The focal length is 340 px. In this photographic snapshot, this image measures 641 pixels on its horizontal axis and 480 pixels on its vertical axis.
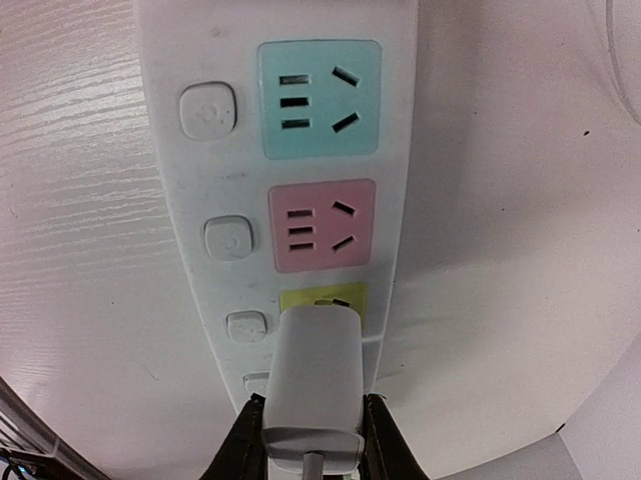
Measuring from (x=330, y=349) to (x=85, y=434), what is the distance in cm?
29.0

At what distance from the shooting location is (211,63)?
0.079 metres

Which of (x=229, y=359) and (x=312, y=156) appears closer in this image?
(x=312, y=156)

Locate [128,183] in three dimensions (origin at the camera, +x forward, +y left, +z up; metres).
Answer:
(0.123, 0.074, 0.023)

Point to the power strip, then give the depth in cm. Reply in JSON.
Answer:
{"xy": [400, 150], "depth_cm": 10.1}

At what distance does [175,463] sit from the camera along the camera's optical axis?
0.269 meters

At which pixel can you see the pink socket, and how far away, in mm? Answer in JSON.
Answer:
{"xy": [321, 225], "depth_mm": 111}

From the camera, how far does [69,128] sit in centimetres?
10.6

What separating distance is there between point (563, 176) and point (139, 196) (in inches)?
8.24

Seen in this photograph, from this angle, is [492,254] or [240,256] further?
[492,254]

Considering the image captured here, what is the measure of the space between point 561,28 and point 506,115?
5.4cm

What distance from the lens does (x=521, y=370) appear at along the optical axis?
26.4 cm

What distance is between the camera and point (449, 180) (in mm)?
144

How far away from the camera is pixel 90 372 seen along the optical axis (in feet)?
0.597

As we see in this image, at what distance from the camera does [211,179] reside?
0.097 m

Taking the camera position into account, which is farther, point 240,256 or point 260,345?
point 260,345

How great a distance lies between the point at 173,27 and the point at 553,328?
315mm

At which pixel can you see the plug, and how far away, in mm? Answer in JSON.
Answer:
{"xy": [312, 375], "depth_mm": 87}

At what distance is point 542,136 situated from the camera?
13.7 cm

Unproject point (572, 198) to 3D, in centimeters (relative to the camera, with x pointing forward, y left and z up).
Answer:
(16.1, -15.1, 2.5)

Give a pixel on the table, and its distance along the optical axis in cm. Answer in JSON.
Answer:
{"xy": [70, 200], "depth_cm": 12.2}
